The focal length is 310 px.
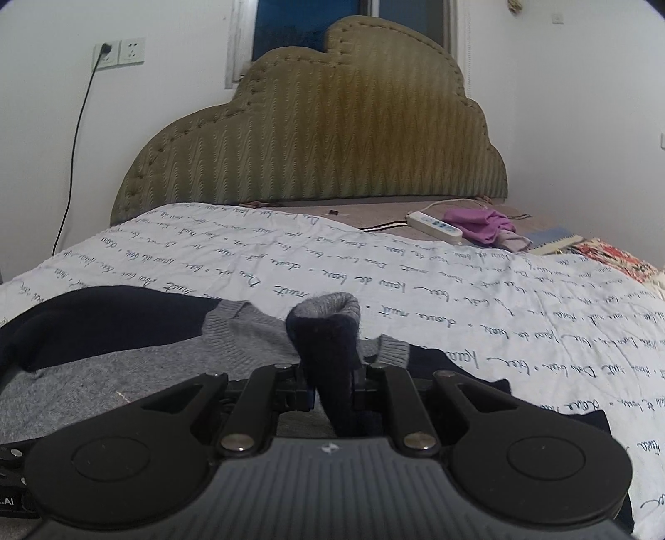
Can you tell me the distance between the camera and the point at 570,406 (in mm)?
214

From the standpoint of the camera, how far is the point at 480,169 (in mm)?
1561

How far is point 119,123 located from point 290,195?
62.5 cm

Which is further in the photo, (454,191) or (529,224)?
(454,191)

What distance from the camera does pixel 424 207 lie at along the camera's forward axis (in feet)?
4.071

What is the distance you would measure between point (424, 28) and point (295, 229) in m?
1.346

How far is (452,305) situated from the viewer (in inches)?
15.27

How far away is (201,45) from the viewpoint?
0.712 m

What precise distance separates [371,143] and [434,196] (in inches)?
19.35

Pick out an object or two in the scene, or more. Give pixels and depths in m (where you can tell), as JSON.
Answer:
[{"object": "wall socket", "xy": [104, 52]}, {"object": "olive padded headboard", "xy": [324, 137], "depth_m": 1.008}, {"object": "white power strip", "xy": [434, 222], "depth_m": 0.855}, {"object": "purple cloth", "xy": [482, 220], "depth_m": 0.844}]

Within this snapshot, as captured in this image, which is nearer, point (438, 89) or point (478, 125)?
point (438, 89)

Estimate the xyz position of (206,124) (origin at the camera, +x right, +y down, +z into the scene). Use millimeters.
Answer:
(-365, -455, 792)

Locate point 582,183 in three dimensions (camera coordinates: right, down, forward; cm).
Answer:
(152.8, -57.1, 136.2)

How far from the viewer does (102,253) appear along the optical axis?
1.435 feet

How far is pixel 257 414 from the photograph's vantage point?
0.068 m

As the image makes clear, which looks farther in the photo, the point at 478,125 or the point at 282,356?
the point at 478,125

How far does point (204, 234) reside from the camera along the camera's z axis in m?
0.560

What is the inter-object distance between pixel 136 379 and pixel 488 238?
865 millimetres
